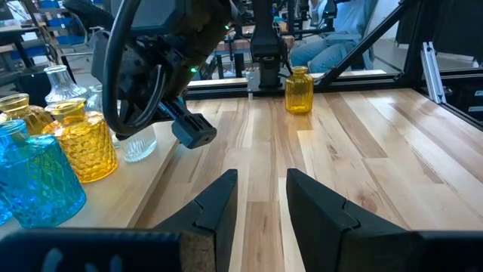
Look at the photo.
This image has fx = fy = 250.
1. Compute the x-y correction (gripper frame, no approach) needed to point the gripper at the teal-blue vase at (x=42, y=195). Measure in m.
Left: 0.21 m, then down: 0.08 m.
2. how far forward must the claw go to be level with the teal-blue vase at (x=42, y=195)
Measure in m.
Approximately 0.11 m.
